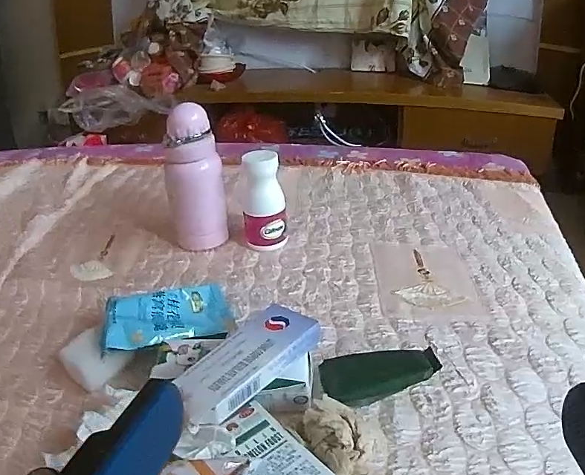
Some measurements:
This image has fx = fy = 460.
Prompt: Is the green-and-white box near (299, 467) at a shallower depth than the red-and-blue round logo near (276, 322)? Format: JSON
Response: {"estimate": true}

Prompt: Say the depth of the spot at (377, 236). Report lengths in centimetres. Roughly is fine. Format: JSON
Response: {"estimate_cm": 53}

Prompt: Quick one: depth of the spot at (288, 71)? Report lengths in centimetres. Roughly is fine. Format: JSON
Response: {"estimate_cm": 167}

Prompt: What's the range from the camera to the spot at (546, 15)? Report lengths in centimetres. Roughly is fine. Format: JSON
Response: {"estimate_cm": 136}

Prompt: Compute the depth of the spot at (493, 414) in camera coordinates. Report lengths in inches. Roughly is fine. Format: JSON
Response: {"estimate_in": 12}

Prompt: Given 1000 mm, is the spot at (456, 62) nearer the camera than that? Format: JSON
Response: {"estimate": false}

